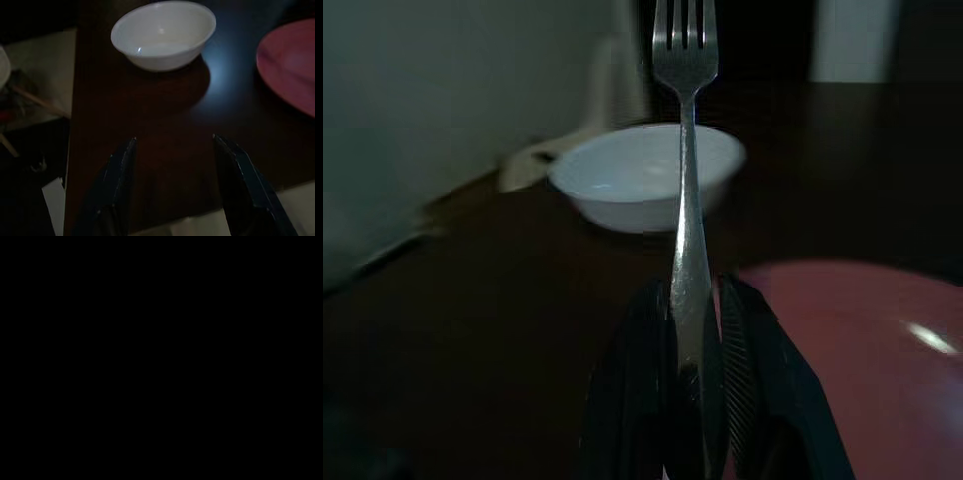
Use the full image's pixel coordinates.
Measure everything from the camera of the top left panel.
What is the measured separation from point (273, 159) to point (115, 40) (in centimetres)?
25.6

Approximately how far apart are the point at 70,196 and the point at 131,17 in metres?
0.28

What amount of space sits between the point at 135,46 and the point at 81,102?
12.8 centimetres

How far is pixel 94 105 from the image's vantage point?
0.28 metres

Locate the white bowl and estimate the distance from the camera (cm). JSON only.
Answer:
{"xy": [165, 33], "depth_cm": 34.1}

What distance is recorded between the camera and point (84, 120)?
26.7 centimetres

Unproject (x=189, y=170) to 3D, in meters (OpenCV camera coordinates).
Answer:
(0.032, 0.055, 0.203)

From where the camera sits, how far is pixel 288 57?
0.27 metres

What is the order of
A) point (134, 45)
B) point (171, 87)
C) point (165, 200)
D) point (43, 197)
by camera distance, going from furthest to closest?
point (43, 197)
point (134, 45)
point (171, 87)
point (165, 200)

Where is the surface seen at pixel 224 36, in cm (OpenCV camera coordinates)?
(10.8, -13.3, 32.8)

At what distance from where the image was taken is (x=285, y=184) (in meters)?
0.18

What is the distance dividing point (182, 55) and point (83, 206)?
0.748 feet

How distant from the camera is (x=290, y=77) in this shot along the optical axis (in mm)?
250

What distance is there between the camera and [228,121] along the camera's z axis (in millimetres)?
229

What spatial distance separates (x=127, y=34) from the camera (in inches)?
12.73

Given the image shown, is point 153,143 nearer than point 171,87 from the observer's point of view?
Yes

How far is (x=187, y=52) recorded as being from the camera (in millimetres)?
255

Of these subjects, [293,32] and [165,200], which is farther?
[293,32]
